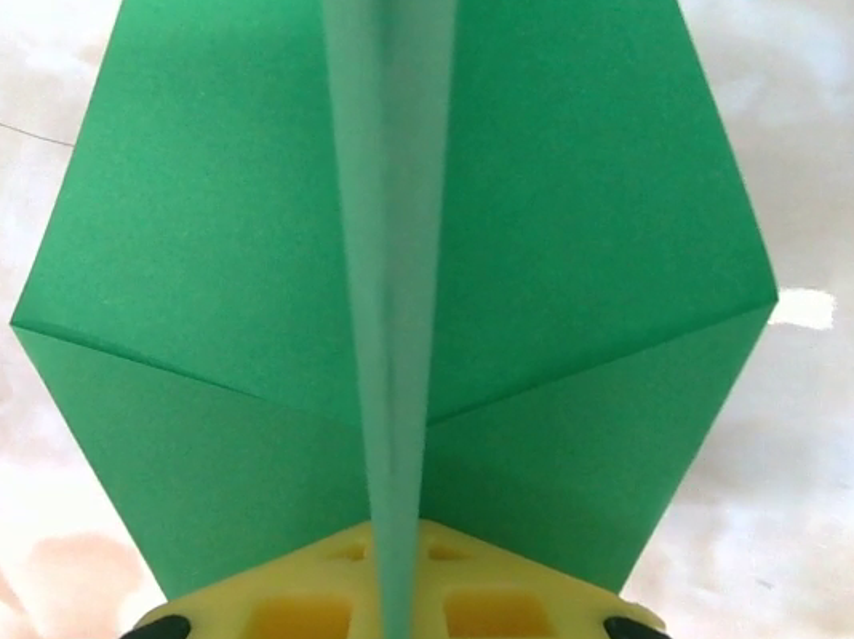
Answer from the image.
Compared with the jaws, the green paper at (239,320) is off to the left.
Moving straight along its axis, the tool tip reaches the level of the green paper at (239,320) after one centimetre.
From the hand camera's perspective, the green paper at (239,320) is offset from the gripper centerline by three centimetres up.
